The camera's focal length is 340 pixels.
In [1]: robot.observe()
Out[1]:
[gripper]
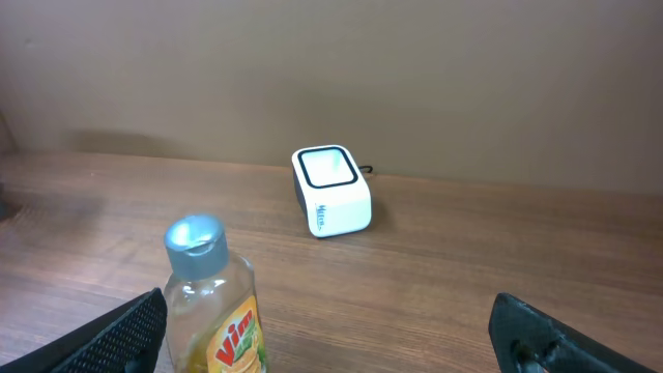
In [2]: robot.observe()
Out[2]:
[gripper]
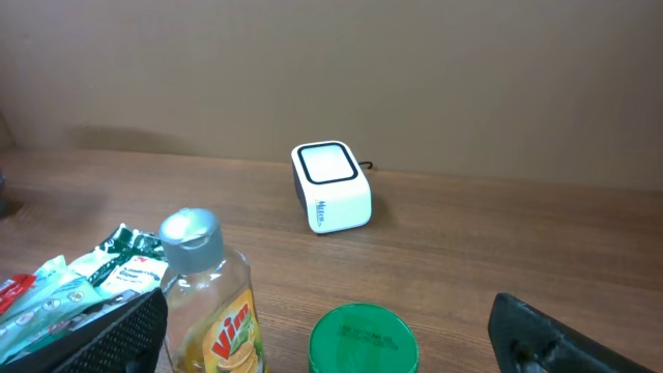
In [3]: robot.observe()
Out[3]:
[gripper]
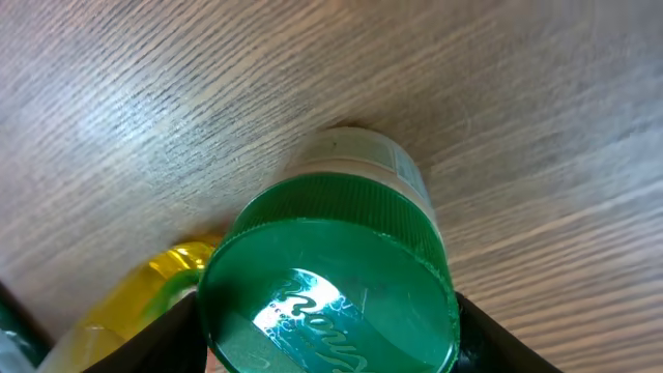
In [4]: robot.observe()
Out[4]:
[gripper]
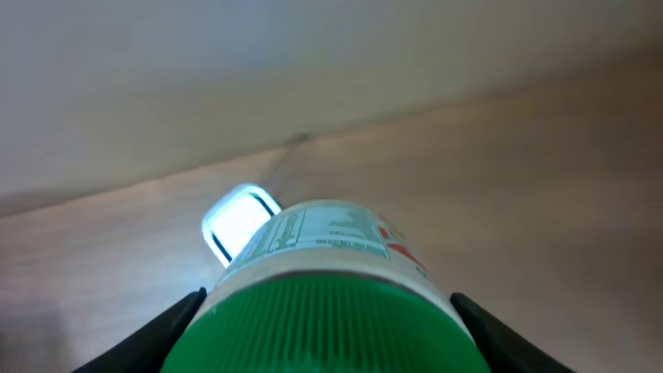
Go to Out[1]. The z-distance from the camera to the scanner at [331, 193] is 17.4 inches.
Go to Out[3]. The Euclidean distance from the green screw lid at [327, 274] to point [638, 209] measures 6.0 inches.
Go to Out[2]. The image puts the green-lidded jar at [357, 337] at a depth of 8.1 inches.
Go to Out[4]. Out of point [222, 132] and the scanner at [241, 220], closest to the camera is the scanner at [241, 220].
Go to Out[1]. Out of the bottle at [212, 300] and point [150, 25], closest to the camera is the bottle at [212, 300].
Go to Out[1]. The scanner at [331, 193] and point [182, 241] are 11.1 inches apart.
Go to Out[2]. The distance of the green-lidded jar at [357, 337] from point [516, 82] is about 19.1 inches.
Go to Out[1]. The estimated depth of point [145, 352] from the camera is 3.3 inches.
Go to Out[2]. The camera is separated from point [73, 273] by 12.9 inches.
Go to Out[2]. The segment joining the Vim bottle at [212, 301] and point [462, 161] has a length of 20.4 inches.
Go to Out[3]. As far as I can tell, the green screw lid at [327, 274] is 3.0 inches from the camera.
